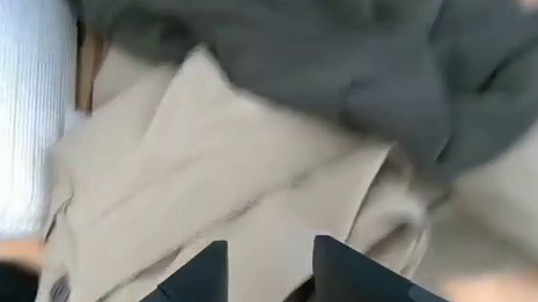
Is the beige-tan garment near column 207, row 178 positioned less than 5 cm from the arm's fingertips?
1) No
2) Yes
1
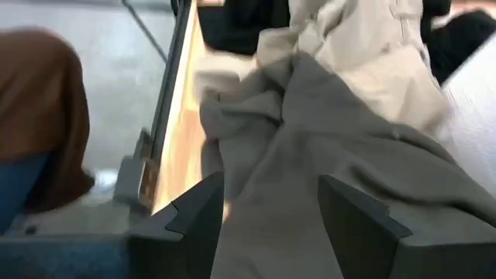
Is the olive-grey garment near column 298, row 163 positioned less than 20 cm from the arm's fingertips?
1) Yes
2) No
1
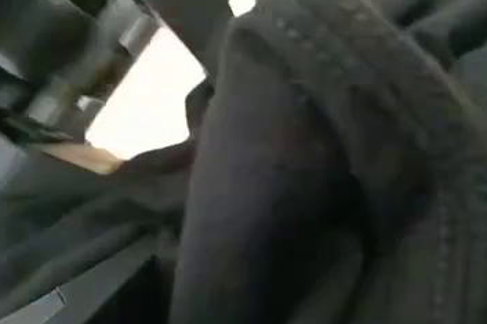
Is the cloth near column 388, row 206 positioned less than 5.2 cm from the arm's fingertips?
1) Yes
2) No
1
